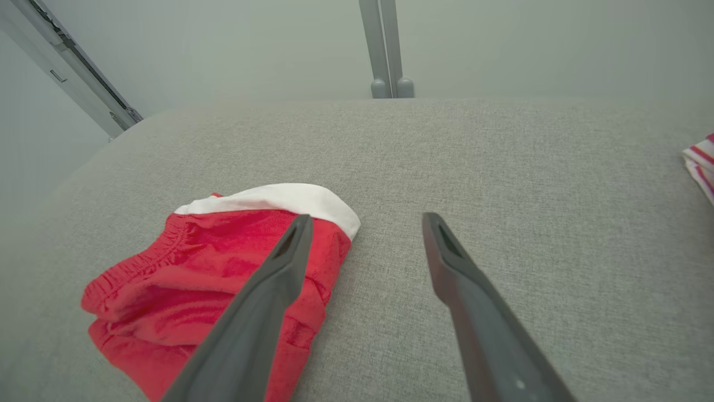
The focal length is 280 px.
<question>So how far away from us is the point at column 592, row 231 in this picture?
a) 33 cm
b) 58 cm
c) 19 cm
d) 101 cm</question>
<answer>c</answer>
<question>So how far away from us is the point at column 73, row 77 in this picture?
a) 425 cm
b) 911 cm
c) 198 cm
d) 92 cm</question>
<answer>d</answer>
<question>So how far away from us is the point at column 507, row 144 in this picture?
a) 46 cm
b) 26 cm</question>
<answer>b</answer>
